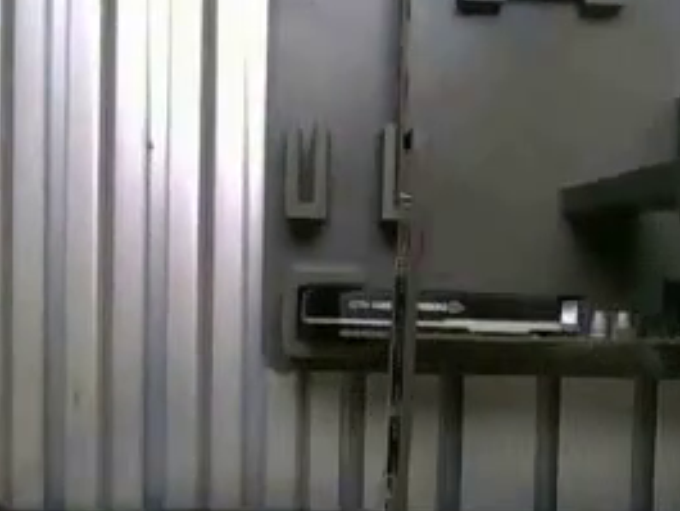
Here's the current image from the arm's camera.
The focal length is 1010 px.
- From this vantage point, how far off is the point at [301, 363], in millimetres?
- Approx. 395 millimetres
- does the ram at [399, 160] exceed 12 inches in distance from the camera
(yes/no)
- Yes
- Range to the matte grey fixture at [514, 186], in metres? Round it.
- Approx. 0.40 metres
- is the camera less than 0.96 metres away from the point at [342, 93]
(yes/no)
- Yes
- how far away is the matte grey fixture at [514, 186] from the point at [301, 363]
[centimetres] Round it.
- Approx. 11 centimetres
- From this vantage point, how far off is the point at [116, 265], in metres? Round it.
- Approx. 0.40 metres
